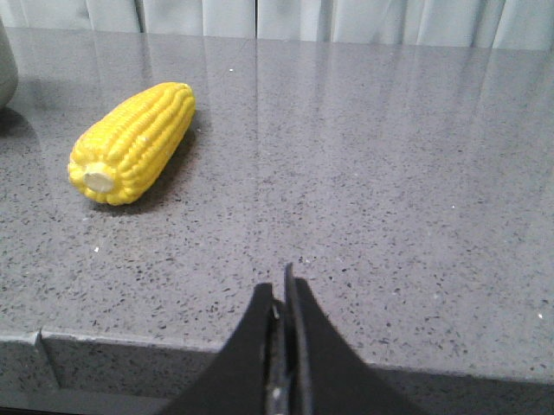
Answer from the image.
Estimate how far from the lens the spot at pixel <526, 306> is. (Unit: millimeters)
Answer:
208
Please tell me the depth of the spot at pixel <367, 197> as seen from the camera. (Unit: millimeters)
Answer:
290
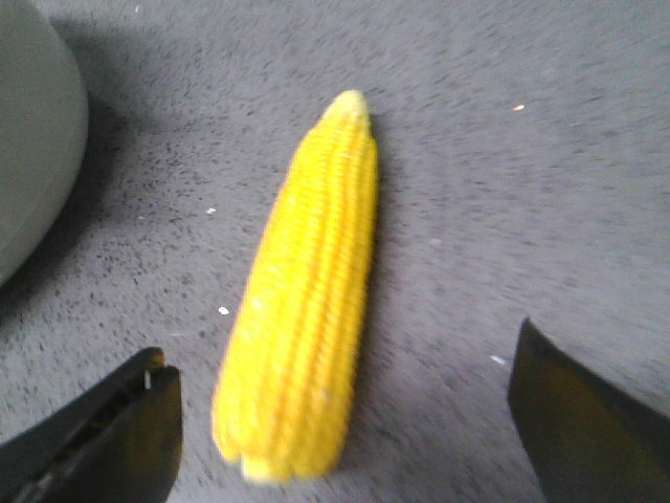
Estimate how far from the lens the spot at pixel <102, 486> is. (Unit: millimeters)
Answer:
84
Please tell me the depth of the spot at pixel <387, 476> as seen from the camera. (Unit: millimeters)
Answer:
205
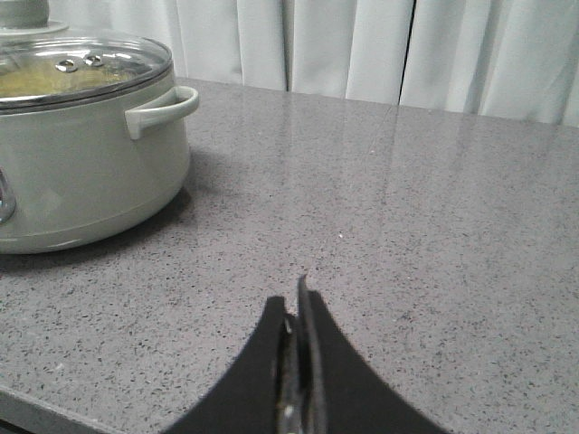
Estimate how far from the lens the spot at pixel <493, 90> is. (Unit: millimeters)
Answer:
690
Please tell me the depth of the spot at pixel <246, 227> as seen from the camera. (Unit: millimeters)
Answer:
428
